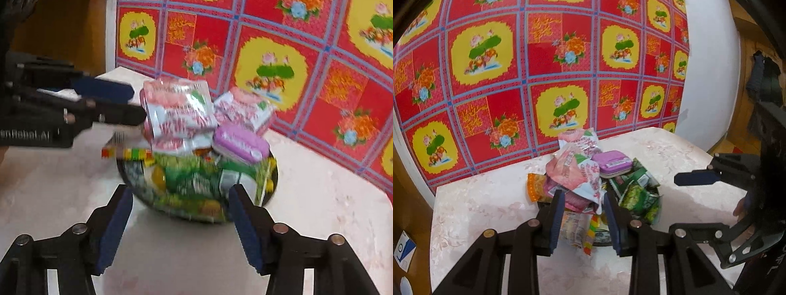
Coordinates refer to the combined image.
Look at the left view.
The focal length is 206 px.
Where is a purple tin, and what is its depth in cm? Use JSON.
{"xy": [240, 143], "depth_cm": 19.5}
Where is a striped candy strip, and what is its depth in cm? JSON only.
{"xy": [127, 153], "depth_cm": 19.2}
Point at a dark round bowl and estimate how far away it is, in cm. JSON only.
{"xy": [274, 174], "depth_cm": 20.2}
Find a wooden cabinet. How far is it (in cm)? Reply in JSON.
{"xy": [63, 20], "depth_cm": 47.9}
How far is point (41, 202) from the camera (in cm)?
15.9
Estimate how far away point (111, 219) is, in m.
0.084
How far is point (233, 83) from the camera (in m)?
0.340
